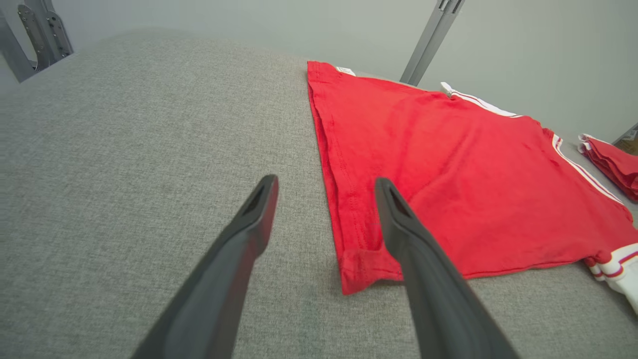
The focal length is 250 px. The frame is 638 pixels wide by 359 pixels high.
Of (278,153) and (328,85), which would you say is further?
(328,85)

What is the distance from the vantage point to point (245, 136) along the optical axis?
0.22m

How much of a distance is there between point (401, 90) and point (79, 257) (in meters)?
0.40

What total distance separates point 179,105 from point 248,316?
0.20 metres

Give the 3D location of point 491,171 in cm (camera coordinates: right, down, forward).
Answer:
(20.3, -0.1, 27.6)

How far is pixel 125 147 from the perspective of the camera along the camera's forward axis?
185 mm

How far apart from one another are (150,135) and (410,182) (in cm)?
23.4

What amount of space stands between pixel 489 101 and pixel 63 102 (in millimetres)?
993

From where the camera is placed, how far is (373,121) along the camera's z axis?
0.940 ft

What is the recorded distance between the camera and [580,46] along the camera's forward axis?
640 millimetres

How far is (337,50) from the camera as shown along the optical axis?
65.8cm

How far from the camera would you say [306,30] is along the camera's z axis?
0.61m

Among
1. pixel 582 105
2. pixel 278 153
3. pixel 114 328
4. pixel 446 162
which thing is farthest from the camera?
pixel 582 105

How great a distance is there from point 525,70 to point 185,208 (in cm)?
95.4

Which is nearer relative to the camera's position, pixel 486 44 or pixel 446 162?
pixel 446 162

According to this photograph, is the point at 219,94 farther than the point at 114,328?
Yes

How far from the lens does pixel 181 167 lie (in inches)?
7.29

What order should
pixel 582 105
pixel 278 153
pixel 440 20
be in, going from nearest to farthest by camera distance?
pixel 278 153 < pixel 440 20 < pixel 582 105

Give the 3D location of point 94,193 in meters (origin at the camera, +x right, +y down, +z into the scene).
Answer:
(-0.147, 0.014, 0.156)

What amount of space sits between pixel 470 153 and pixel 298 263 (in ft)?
0.83

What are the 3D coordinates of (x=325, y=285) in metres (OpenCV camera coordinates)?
(0.006, 0.073, 0.157)

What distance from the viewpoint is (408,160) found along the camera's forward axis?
0.25 metres

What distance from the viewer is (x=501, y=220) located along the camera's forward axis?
0.744ft
